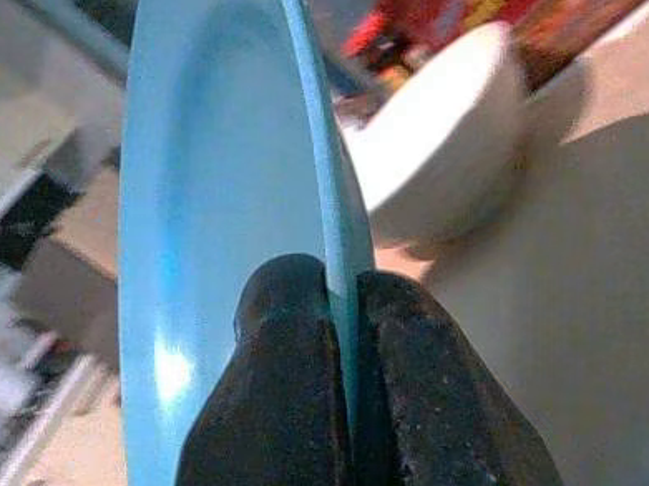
[request] Report the depth difference of point (558, 140) with respect to point (580, 221).
[1] 0.498 m
[2] 0.128 m
[3] 0.065 m
[4] 0.253 m
[reply] 3
[request] Report the depth difference of point (429, 198) with respect to point (195, 350).
[1] 0.030 m
[2] 0.051 m
[3] 0.086 m
[4] 0.018 m
[reply] 3
[request] Report the depth difference of point (558, 83) with respect to point (605, 143).
[1] 0.045 m
[2] 0.080 m
[3] 0.140 m
[reply] 2
[request] From the viewpoint of this shot, is point (492, 276) under 0.1 m away?
[1] Yes
[2] No
[reply] 2
[request] Between point (558, 83) and point (195, 350), what's the distance?
[1] 0.419 m
[2] 0.285 m
[reply] 2
